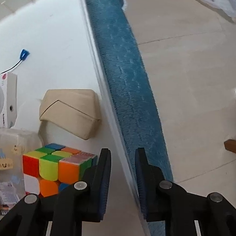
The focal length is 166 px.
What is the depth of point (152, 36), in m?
0.862
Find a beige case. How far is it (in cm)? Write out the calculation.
Pixel: (71, 115)
Opposite edges: (63, 129), (81, 89)
Size in pixels = √((81 − 63)² + (129 − 89)²) = 44 px
True size ≈ 4.2 cm
Distance from the camera = focal length × true size / size in pixels = 166 × 4.2 / 44 = 15.8 cm
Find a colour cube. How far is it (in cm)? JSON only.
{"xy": [56, 168], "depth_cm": 11.8}
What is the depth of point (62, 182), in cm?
11.7
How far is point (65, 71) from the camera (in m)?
0.176
